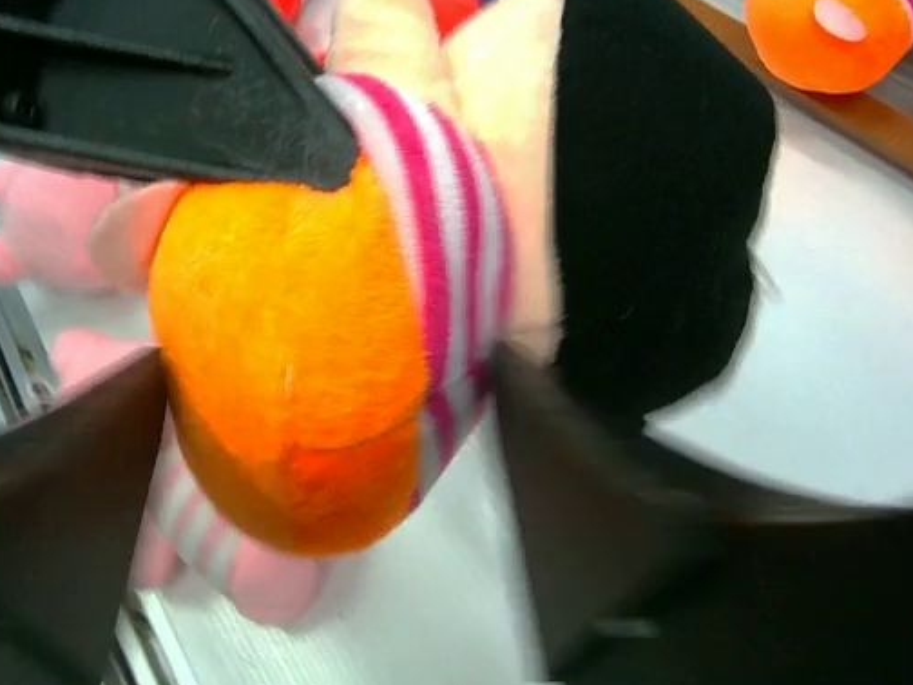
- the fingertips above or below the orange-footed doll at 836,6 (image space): Below.
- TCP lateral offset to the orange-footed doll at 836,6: Right 250 millimeters.
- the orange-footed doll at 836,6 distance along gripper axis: 249 millimeters.
